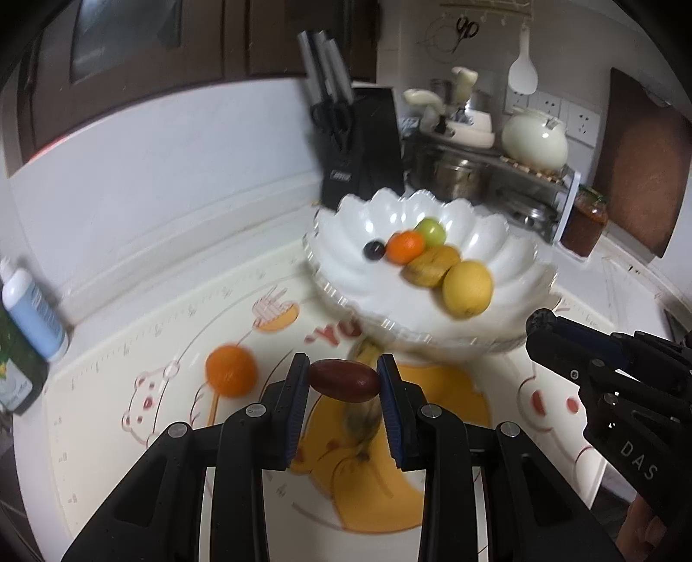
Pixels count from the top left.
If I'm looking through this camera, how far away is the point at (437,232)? 32.5 cm.
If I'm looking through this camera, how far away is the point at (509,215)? 51.4 cm.
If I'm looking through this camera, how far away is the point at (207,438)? 6.9 cm.
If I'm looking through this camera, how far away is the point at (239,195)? 39.2 cm.
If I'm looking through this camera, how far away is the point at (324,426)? 18.8 cm.
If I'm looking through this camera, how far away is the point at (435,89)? 42.5 cm.
